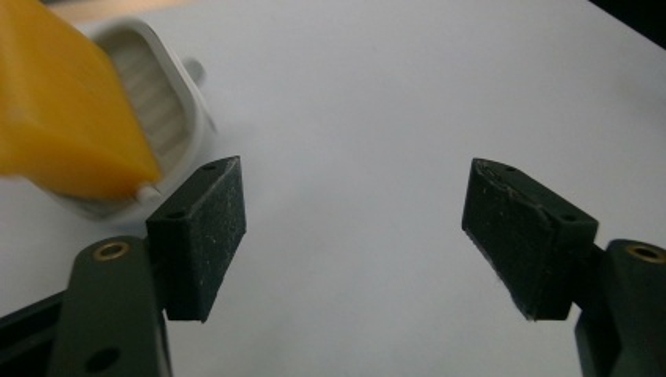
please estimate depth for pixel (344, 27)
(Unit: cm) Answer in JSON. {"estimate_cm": 33.0}
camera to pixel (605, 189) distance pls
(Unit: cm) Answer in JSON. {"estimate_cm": 27.5}
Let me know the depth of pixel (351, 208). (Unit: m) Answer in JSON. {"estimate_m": 0.228}
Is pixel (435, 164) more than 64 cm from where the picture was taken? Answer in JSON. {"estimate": false}
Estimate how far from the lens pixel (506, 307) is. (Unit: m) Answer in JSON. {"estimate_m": 0.209}
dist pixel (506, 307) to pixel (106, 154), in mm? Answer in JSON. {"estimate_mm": 232}
